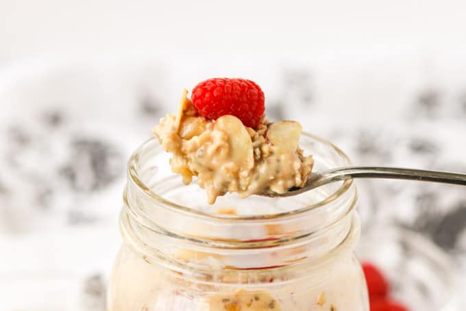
Q: Along its longest axis, how long is the jar rim, in inches?
A: 2.6 inches.
Q: The red raspberry near 229,99 vs the creamy oat mixture near 233,153: which is larger in real life?
A: The creamy oat mixture.
Q: What's the range from the camera to the jar rim, in inches?
A: 11.2 inches.
